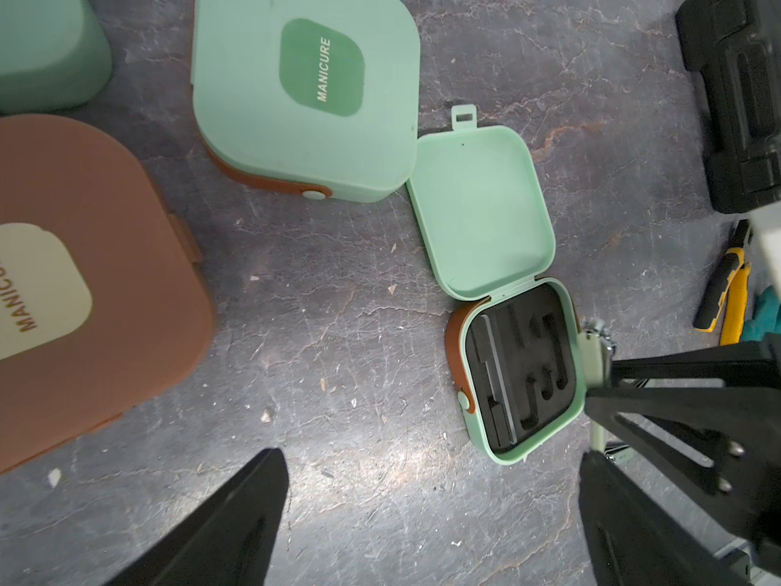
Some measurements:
How far does the TCP still need to travel forward to reach the level of the mint green case @ 476,194? (Unit: cm) Reply in plain English.

17.8 centimeters along the approach axis.

If the end effector wanted to touch the brown case @ 43,172, how should it shift along each of its own axes? (Unit: cm) Reply in plain English.

Move the gripper 13.8 centimeters left, 6.9 centimeters up and 5.9 centimeters forward.

Move the jaws to point at the mint green case @ 476,194: how far each way? (Unit: cm) Reply in plain English.

Correction is 3.4 centimeters right and 3.6 centimeters up.

